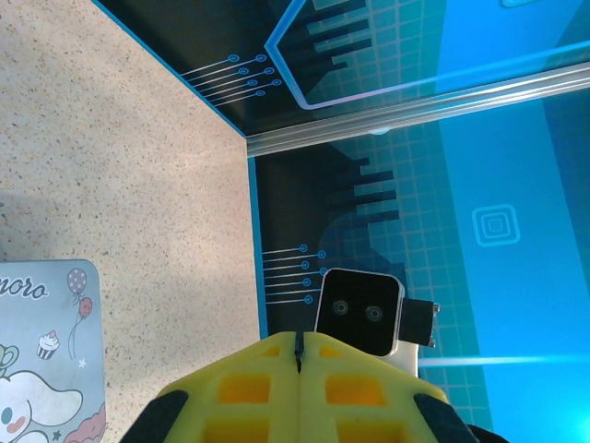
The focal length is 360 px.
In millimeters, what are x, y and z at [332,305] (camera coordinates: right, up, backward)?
(20, -46, -194)

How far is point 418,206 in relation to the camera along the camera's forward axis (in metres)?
0.732

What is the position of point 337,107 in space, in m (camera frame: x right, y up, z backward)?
(0.089, 0.235, -0.744)

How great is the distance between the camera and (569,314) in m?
0.626

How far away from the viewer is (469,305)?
676mm

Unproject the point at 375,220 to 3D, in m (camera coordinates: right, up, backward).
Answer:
(0.169, 0.002, -0.754)

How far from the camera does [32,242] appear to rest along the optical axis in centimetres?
29.5

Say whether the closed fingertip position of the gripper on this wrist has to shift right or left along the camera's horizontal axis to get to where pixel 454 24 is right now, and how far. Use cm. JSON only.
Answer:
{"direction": "right", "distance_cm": 24.1}

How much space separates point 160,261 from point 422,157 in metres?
0.555

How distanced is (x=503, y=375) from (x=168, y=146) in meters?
0.689

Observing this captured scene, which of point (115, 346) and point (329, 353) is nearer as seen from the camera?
point (329, 353)

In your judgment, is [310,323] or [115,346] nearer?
[115,346]

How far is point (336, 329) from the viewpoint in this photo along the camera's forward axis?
0.622 feet

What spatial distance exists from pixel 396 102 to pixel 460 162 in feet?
0.586

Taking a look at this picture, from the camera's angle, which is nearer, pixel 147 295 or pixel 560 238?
pixel 147 295

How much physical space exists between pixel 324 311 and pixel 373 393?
0.419 feet

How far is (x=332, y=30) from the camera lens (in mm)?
526

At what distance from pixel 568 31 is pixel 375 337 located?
67.6cm

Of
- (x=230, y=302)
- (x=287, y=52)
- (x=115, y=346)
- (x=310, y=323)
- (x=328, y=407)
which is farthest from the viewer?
(x=310, y=323)

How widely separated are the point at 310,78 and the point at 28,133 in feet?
1.495

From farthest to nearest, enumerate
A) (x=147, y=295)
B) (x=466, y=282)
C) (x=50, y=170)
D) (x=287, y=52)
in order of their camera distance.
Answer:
1. (x=466, y=282)
2. (x=287, y=52)
3. (x=147, y=295)
4. (x=50, y=170)

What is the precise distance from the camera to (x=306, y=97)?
2.274 feet

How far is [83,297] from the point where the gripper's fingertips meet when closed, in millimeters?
215

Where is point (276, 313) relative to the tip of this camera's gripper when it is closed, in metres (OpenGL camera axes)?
(-0.042, -0.166, -0.688)

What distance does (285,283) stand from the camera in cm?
78.7

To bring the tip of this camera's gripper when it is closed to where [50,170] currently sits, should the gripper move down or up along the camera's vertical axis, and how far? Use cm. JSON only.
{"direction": "up", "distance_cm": 8.0}

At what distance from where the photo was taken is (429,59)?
615mm
